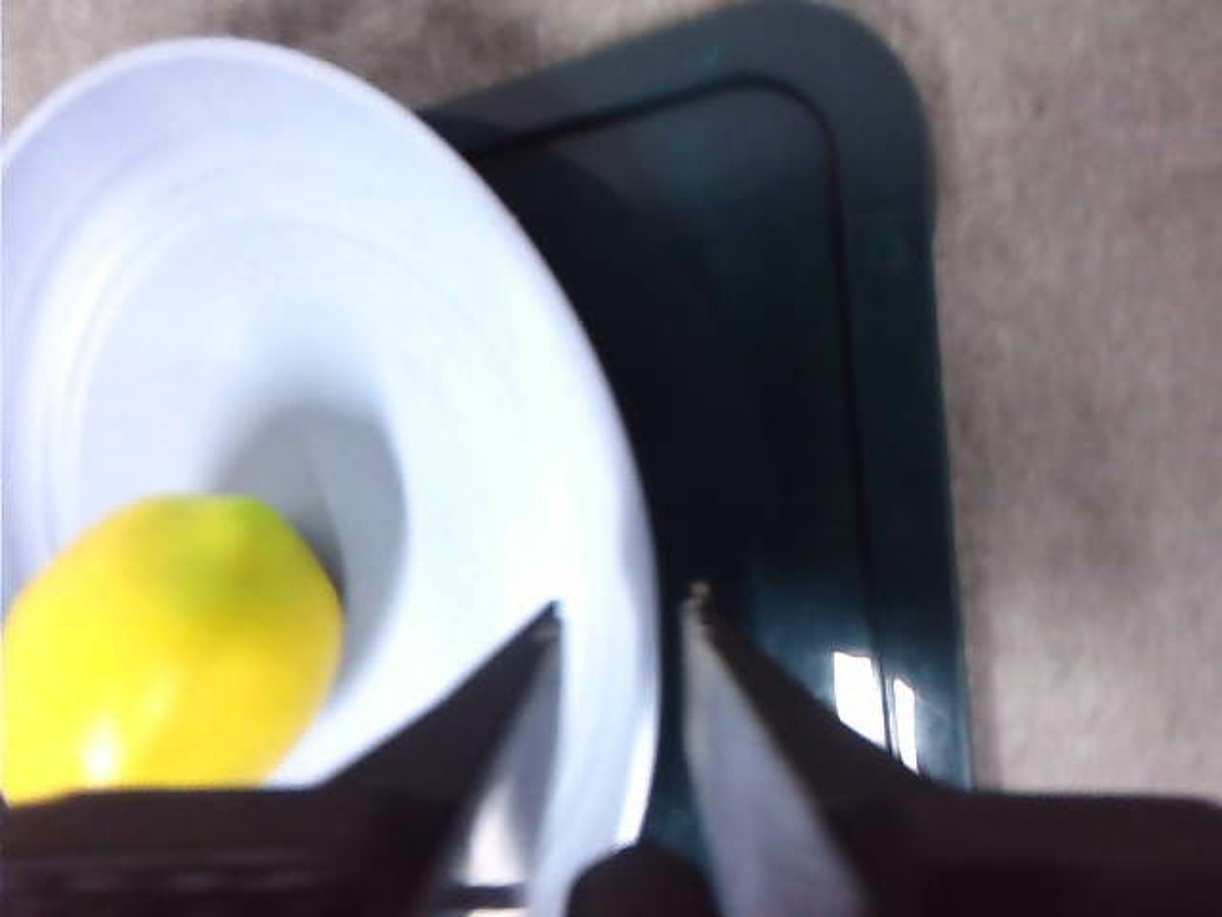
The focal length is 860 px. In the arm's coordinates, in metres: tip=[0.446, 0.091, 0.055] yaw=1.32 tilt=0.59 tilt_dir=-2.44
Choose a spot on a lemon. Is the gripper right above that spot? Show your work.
Lemon: at (172, 648)
Where the gripper would land: (644, 656)
Offset right in the picture ≈ -0.072 m
Offset up in the picture ≈ -0.003 m
Picture right, in the arm's axes = (cos(yaw), sin(yaw)) = (cos(1.32), sin(1.32)) = (0.248, 0.969)
Picture up, in the arm's axes = (-sin(yaw), cos(yaw)) = (-0.969, 0.248)
Move = offset right * picture right + offset up * picture up = -0.072 * (0.248, 0.969) + (-0.003) * (-0.969, 0.248) = (-0.015, -0.071) m
New position = tip + move = (0.446, 0.091) + (-0.015, -0.071) = (0.431, 0.020) m
Distance to move = sqrt((-0.015)^2 + (-0.071)^2) = 0.073 m
Lined up (within 0.02 m)? 0.073 >= 0.02, so no
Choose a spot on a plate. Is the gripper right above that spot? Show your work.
Plate: at (273, 297)
Where the gripper would land: (644, 656)
Offset right in the picture ≈ -0.088 m
Offset up in the picture ≈ 0.058 m
Picture right, in the arm's axes = (cos(yaw), sin(yaw)) = (cos(1.32), sin(1.32)) = (0.248, 0.969)
Picture up, in the arm's axes = (-sin(yaw), cos(yaw)) = (-0.969, 0.248)
Move = offset right * picture right + offset up * picture up = -0.088 * (0.248, 0.969) + 0.058 * (-0.969, 0.248) = (-0.078, -0.071) m
New position = tip + move = (0.446, 0.091) + (-0.078, -0.071) = (0.368, 0.020) m
Distance to move = sqrt((-0.078)^2 + (-0.071)^2) = 0.105 m
Lined up (within 0.02 m)? 0.105 >= 0.02, so no
